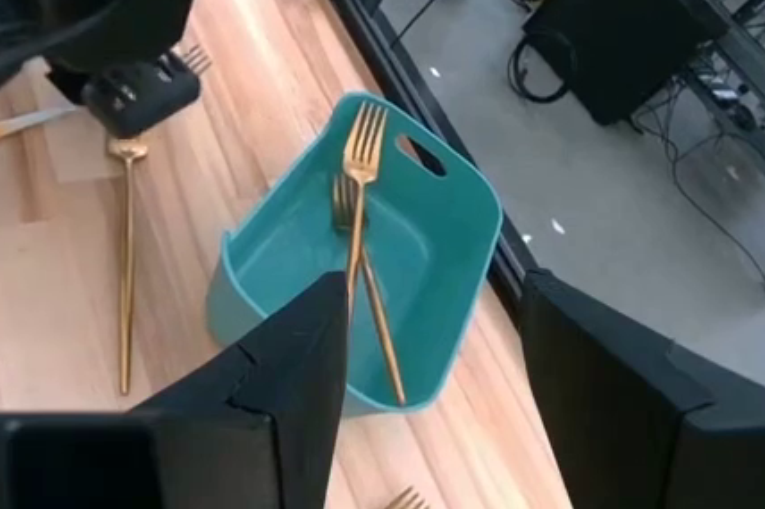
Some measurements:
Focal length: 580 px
[request] In the approach direction, what's the distance between the fingertips and the teal bin seen at [431, 208]? No need to be exact.
[reply] 0.33 m.
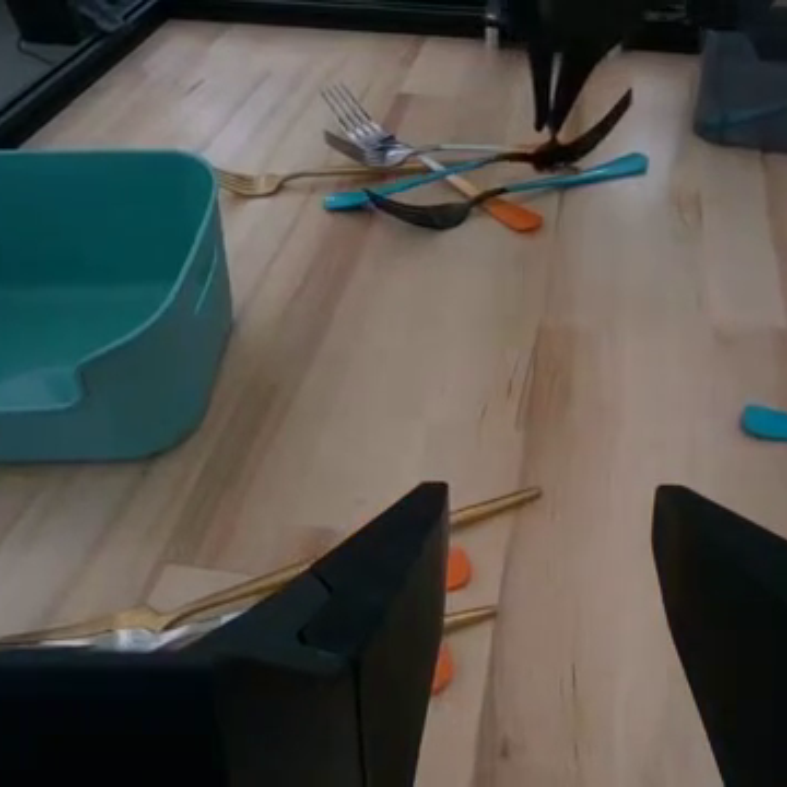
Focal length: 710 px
[request] In the approach direction, what's the distance between the fingertips and the gold fork seen at [245, 184]? No need to be exact.
[reply] 0.39 m.
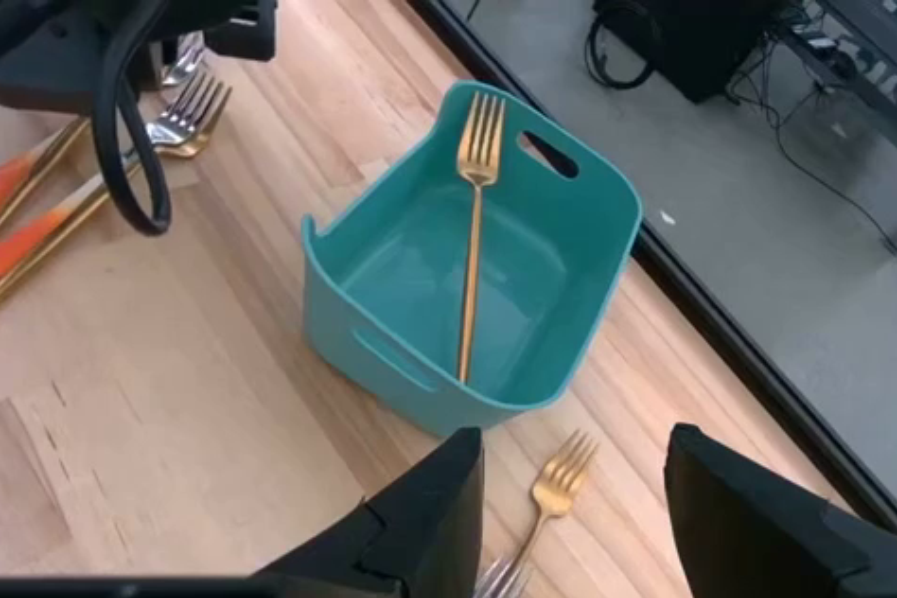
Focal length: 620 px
[request] In the approach direction, what's the distance between the fingertips and the thin gold utensil seen at [479, 150]? No need to be exact.
[reply] 0.32 m.
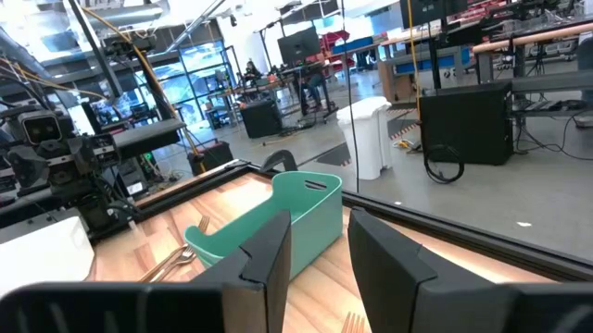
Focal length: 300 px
[request] In the approach direction, what's the distance between the fingertips and the gold fork seen at [357, 319]? No need to be exact.
[reply] 0.13 m.
